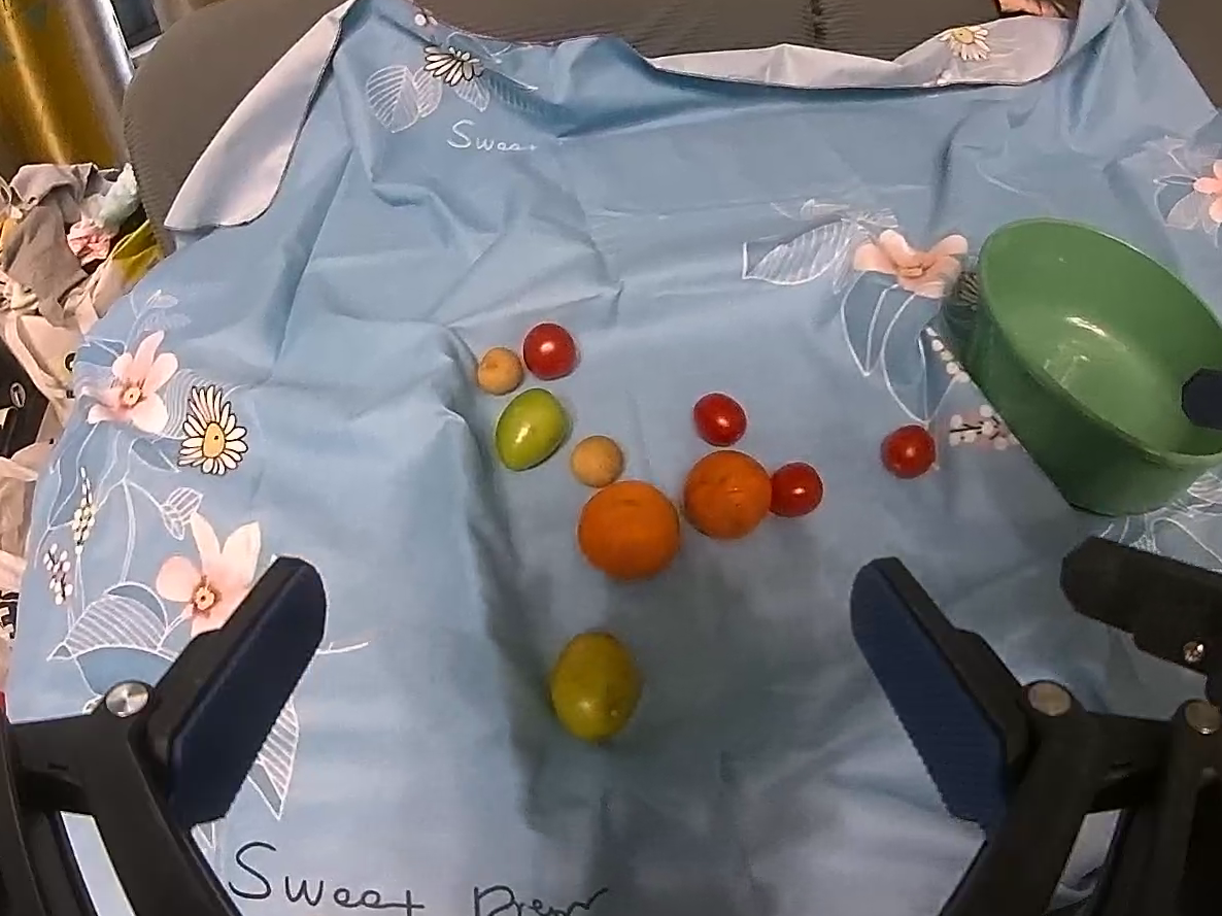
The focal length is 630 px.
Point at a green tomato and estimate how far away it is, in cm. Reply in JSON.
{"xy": [530, 428], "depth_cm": 32.5}
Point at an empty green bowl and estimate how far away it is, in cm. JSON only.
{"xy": [1097, 372], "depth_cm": 34.1}
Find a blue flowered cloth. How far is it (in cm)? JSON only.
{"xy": [386, 289], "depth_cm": 44.3}
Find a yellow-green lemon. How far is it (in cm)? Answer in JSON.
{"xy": [593, 685], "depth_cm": 22.9}
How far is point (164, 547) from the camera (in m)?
0.302
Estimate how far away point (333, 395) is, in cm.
35.1
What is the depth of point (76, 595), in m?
0.276
